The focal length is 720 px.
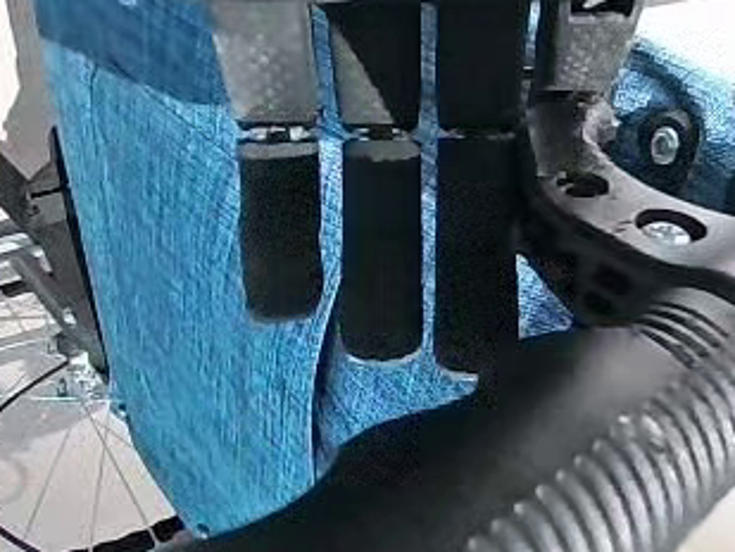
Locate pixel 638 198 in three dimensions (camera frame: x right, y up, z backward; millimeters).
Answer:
(40, 11, -101)

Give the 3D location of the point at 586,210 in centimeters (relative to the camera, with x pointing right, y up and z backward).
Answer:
(3.2, 1.0, -10.1)

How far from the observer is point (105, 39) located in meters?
0.271

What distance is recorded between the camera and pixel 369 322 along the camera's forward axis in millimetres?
133

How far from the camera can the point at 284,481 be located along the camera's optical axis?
0.864 ft

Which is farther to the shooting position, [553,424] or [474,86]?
[474,86]

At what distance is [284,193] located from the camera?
0.134 metres

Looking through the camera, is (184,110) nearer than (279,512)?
No

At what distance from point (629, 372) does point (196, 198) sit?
210 millimetres

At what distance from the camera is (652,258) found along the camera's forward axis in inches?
3.52

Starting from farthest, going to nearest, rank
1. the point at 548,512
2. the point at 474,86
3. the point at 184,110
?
the point at 184,110 > the point at 474,86 > the point at 548,512

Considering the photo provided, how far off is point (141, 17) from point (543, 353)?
0.730 feet

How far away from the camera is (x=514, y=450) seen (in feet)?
0.201

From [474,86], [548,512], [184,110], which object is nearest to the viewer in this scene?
[548,512]

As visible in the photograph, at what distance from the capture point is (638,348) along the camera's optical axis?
0.072 m

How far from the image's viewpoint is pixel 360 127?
0.415 ft

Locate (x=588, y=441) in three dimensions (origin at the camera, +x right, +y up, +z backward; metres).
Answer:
(0.020, -0.015, -0.063)

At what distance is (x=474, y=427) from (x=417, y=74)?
2.98 inches

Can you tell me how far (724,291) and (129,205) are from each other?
258 mm

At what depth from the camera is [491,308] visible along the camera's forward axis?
122mm

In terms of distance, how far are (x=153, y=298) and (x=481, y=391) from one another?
0.860ft
